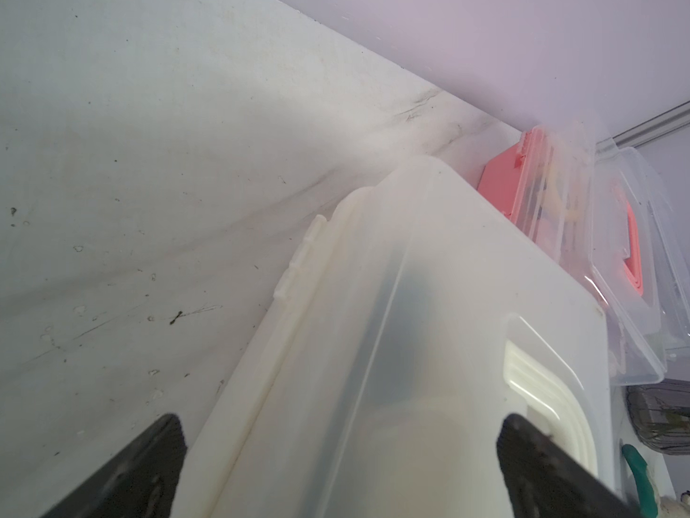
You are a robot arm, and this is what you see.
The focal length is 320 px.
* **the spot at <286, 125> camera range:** 261 mm
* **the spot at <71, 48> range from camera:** 186 mm
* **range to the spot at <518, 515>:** 87 mm
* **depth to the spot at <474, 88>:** 460 mm
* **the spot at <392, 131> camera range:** 341 mm
